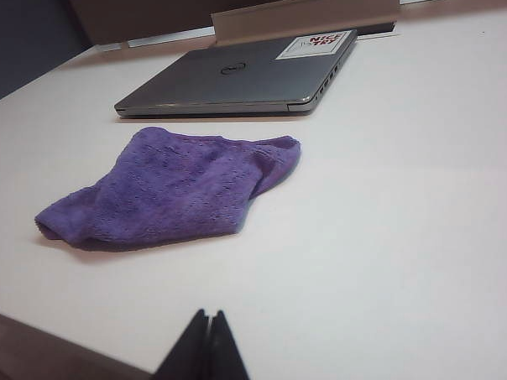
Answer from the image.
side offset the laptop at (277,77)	40 mm to the right
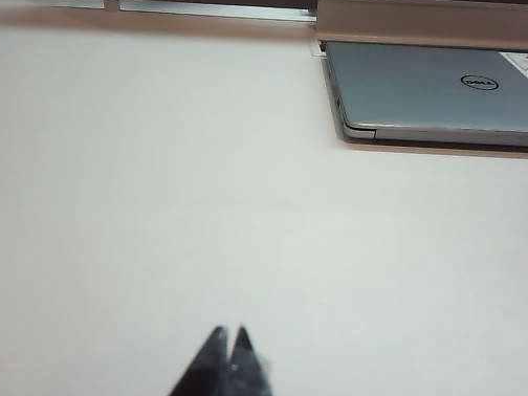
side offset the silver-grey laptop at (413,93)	148 mm to the right
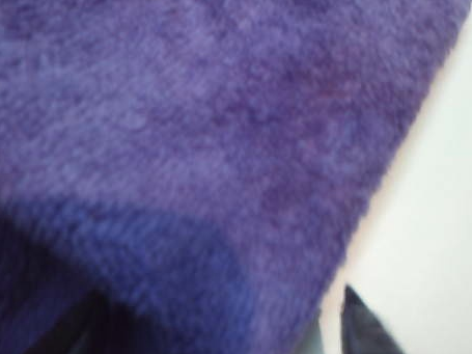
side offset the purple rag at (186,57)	13 mm to the left
